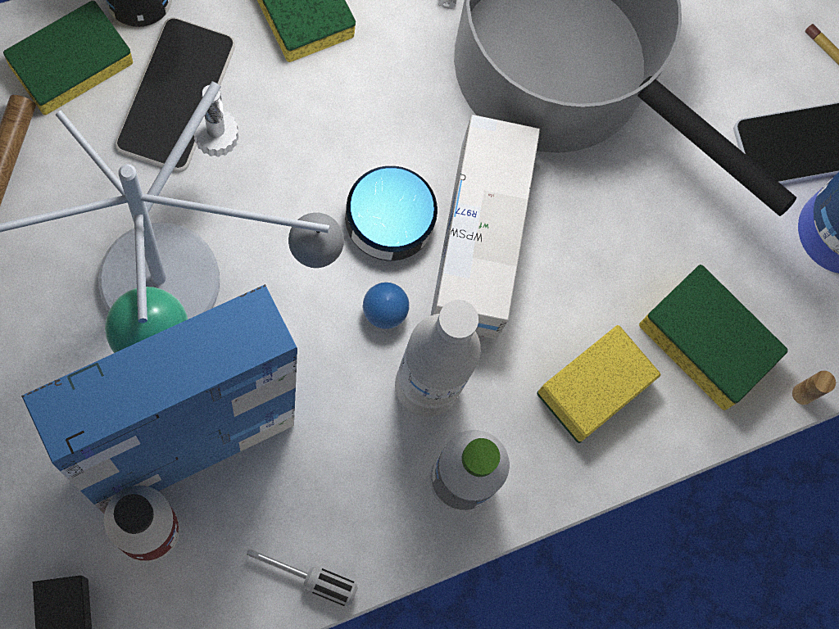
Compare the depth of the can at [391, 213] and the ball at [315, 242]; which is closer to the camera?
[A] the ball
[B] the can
A
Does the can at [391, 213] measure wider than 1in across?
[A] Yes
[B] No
A
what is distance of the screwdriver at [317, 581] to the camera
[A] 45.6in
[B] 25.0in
A
